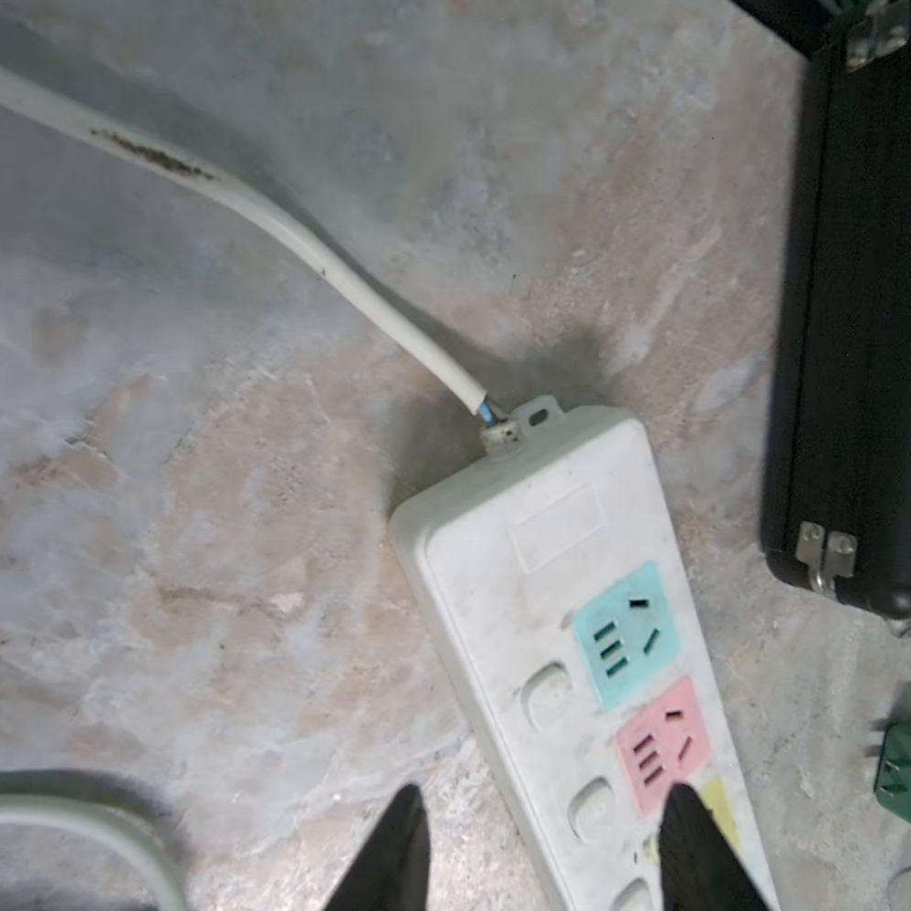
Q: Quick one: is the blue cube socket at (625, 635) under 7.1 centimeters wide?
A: yes
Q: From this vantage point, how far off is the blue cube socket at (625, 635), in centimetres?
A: 19.4 centimeters
